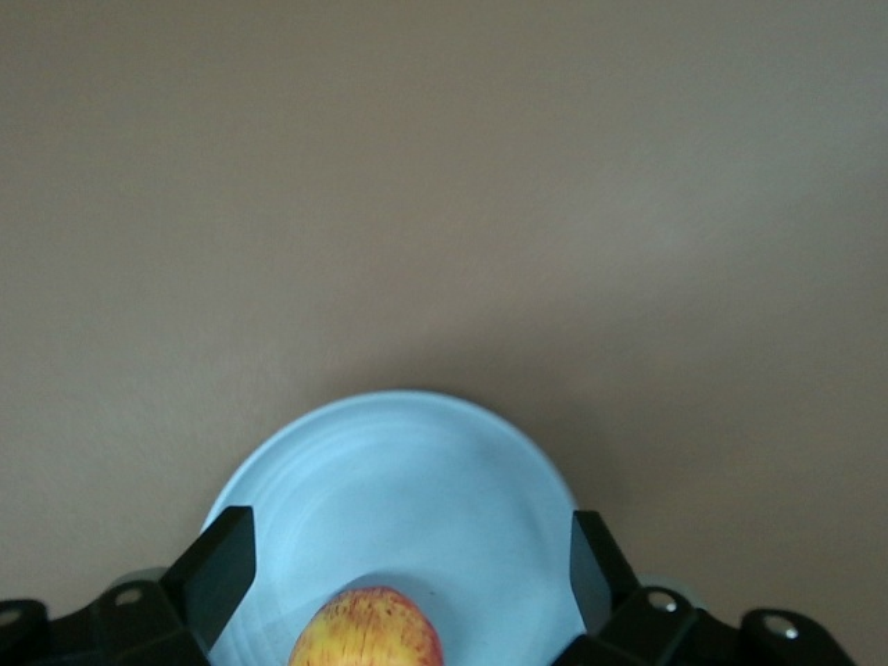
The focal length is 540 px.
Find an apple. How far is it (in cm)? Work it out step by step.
Position in the image: (368, 625)
Edge pixels: (307, 626), (432, 626)
Apparent span = 432 - 307 = 125 px
Real span ≈ 5.7 cm
Depth = focal length · real span / apparent span = 540 · 5.7 / 125 = 24.6 cm
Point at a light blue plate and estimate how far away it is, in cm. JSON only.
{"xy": [411, 491], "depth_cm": 28.7}
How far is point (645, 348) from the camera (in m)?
0.319
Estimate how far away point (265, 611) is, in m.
0.270
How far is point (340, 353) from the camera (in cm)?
29.5
